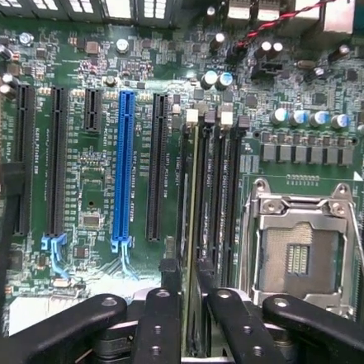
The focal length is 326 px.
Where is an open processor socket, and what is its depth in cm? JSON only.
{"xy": [300, 249], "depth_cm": 21.1}
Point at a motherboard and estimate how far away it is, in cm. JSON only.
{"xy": [86, 59], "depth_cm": 20.1}
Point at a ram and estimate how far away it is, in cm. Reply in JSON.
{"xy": [192, 200], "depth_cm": 20.5}
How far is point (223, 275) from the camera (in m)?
0.207
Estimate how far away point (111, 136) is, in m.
0.204
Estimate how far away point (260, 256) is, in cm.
20.9
